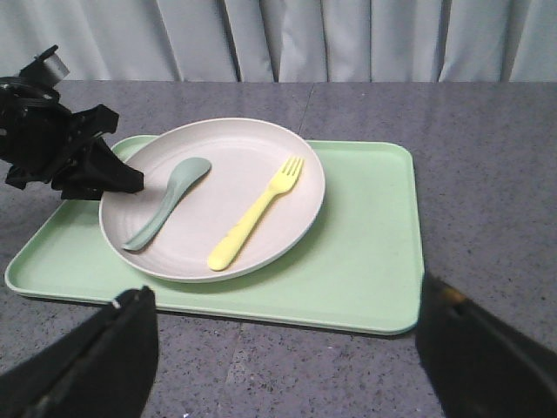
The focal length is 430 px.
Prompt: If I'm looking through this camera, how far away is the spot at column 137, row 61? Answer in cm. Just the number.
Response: 75.0

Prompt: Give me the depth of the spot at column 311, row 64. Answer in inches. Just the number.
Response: 27.4

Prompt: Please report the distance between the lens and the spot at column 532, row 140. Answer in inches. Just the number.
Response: 20.5

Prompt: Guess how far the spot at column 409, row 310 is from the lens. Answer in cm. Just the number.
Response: 34.1

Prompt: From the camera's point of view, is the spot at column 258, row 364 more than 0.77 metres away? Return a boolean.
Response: False

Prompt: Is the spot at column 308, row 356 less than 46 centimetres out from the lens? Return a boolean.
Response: True

